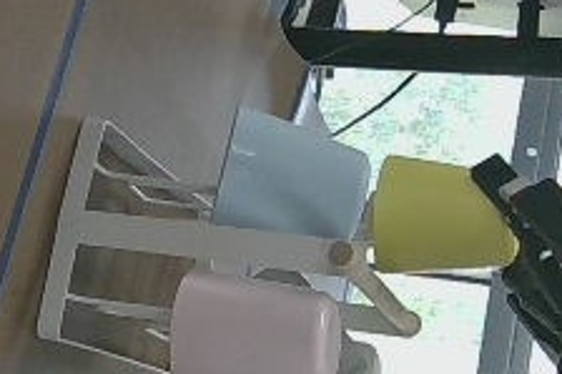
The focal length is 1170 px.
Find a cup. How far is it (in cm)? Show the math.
Pixel: (437, 214)
Endpoints: (445, 164), (445, 269)
Span in pixels = 269 − 164 = 105 px
True span ≈ 6.6 cm
Depth = focal length × true span / span in pixels = 1170 × 6.6 / 105 = 73.5 cm
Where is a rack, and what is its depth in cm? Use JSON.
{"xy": [94, 262], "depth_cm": 71.2}
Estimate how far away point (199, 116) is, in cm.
85.5
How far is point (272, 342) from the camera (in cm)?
62.6
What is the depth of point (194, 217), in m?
0.825
